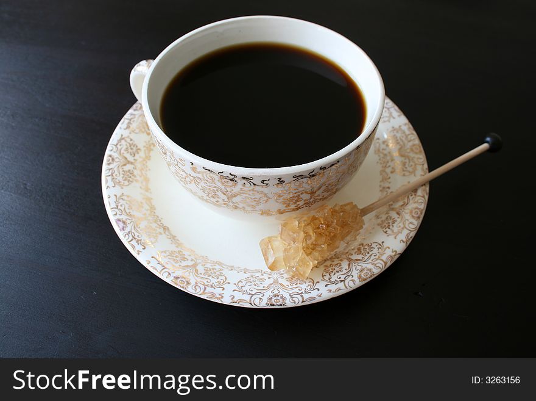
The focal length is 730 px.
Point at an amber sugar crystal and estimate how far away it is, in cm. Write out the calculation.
Location: (311, 238)
Endpoints: (266, 263), (360, 212)
Apparent size = √((360 - 266)² + (263 - 212)²) = 107 px
Actual size ≈ 4.4 cm
Depth = focal length · actual size / apparent size = 730 · 4.4 / 107 = 30.0 cm
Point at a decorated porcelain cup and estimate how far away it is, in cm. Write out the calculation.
Location: (260, 180)
Endpoints: (136, 96), (373, 138)
Apparent size = √((373 - 136)² + (138 - 96)²) = 241 px
Actual size ≈ 9.9 cm
Depth = focal length · actual size / apparent size = 730 · 9.9 / 241 = 30.0 cm
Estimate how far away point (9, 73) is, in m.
0.397
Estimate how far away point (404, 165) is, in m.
0.333
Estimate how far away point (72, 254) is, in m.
0.327
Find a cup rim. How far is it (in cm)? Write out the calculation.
Location: (278, 169)
Endpoints: (141, 101), (380, 116)
Apparent size = √((380 - 141)² + (116 - 101)²) = 239 px
Actual size ≈ 9.2 cm
Depth = focal length · actual size / apparent size = 730 · 9.2 / 239 = 28.1 cm
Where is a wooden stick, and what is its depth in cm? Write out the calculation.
Location: (437, 173)
Endpoints: (361, 213), (500, 138)
Apparent size = √((500 - 361)² + (213 - 138)²) = 158 px
Actual size ≈ 7.1 cm
Depth = focal length · actual size / apparent size = 730 · 7.1 / 158 = 32.8 cm
